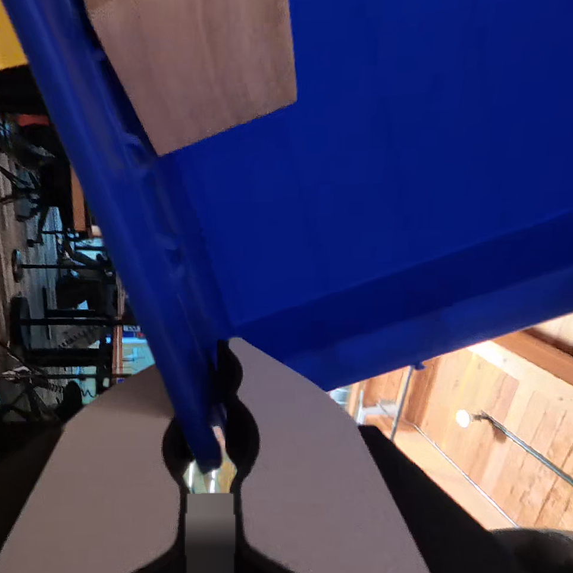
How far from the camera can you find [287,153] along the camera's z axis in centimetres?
17.9

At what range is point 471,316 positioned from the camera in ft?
0.544

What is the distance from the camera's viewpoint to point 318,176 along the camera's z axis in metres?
0.183

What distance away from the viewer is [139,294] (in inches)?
3.36

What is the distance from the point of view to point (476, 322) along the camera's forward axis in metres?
0.165

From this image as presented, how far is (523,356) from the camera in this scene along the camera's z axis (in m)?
3.023

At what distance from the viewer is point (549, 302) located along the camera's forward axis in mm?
171

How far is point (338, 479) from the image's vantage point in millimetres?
80
